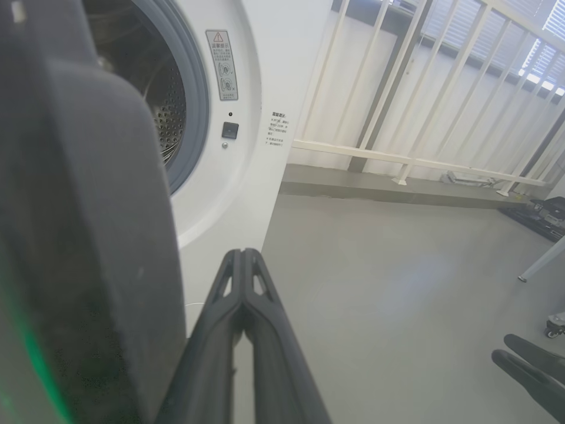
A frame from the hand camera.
I need the depth offset of the white railing at 403,159 relative to the caster at 554,330, please. A rough figure will do.
Answer:
58 cm
what is distance between the white railing at 403,159 and the caster at 554,330
A rough figure will do.
Answer:
91 cm
Order the black case at 557,215 and the spot at pixel 321,301 by distance to the camera: which is closest?
Answer:
The spot at pixel 321,301
